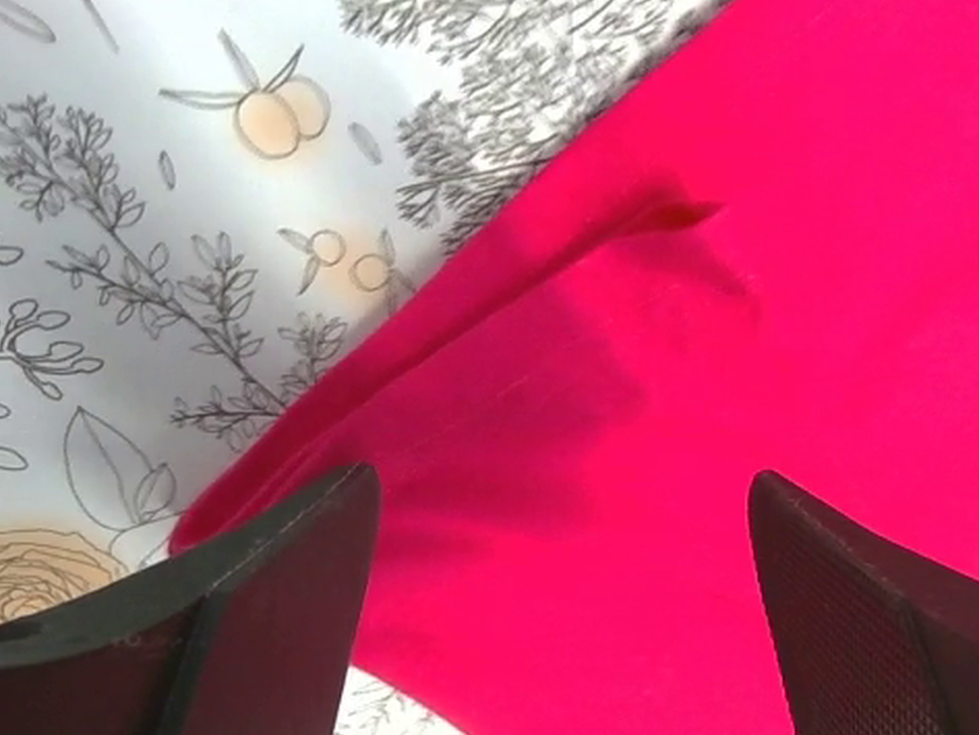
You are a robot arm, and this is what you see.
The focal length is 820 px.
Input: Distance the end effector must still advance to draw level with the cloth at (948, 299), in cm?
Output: 6.3
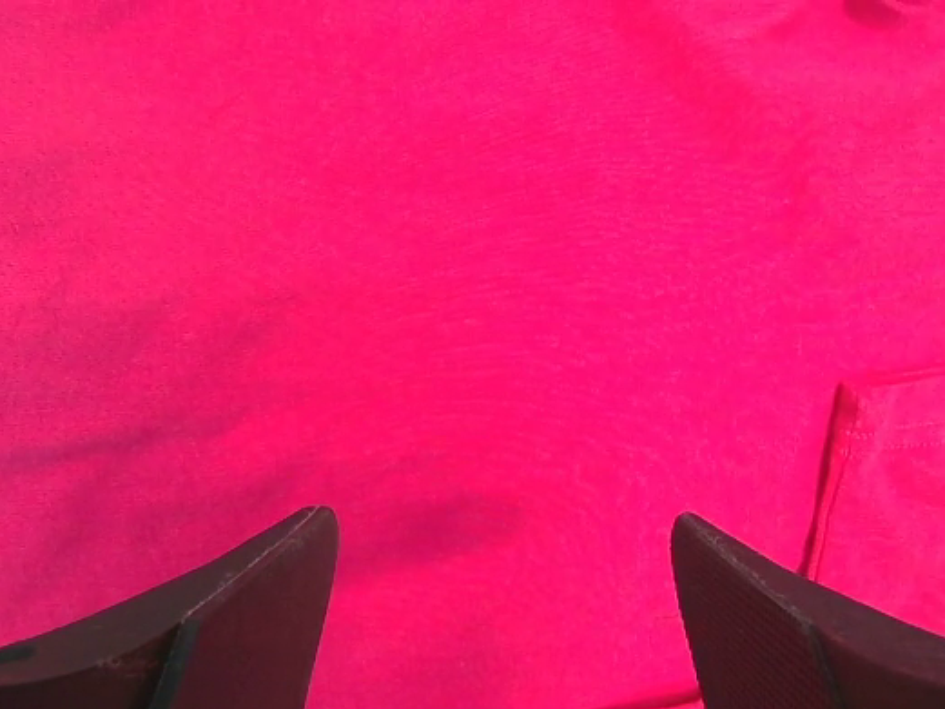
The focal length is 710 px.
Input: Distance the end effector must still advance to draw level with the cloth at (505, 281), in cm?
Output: 6.8
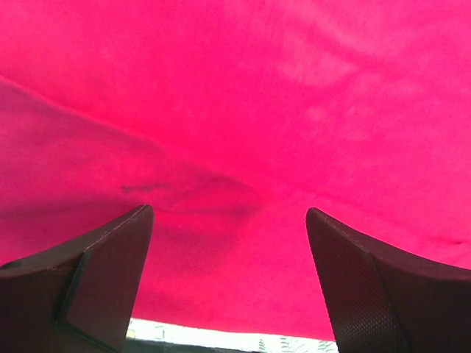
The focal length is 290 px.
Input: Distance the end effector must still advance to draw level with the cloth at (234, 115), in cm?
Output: 5.6
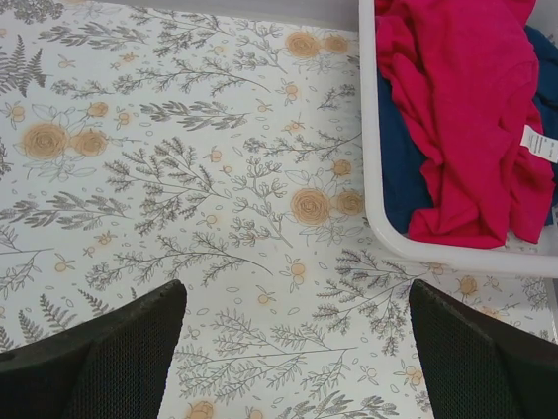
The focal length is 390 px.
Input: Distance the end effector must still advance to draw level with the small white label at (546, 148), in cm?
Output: 22.3
